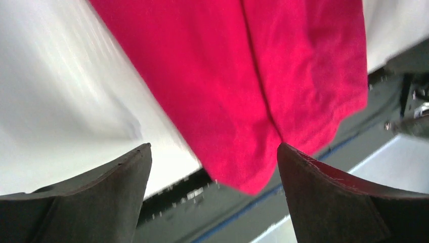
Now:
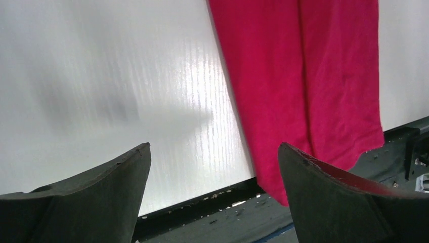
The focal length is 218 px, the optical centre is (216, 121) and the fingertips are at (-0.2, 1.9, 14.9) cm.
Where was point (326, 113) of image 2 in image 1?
[290, 86]
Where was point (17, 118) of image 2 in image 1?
out of view
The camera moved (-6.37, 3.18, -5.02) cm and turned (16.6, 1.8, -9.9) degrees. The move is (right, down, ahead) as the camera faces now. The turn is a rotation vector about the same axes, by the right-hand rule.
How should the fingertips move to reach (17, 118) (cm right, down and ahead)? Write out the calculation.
Same point in image 1: out of view, so can't triangulate
Depth ≈ 13.5 cm
Right of the camera = (x - centre x) · depth / focal length = (17 - 216) · 13.5 / 218 = -12.3 cm
Down from the camera = (y - centre y) · depth / focal length = (118 - 121) · 13.5 / 218 = -0.2 cm
From the fingertips = (right, down, depth) - fingertips = (-12.3, -0.2, 13.5) - (-0.2, 1.9, 14.9) = (-12.1, -2.1, -1.4) cm
Would the fingertips close on that exact spot? no
